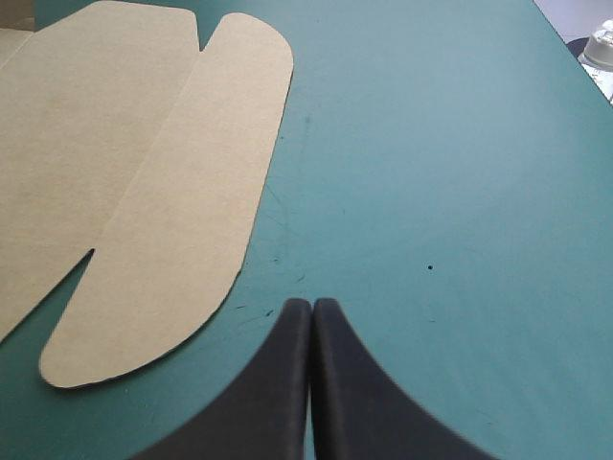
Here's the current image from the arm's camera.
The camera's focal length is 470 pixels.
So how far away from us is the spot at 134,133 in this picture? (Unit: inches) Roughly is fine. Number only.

16

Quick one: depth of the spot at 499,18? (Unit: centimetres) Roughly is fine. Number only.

64

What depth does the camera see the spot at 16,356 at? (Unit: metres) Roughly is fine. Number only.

0.27

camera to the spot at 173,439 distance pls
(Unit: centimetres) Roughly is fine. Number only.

6

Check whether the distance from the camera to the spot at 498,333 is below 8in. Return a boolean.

false

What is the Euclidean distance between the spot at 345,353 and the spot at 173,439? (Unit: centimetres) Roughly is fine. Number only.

4

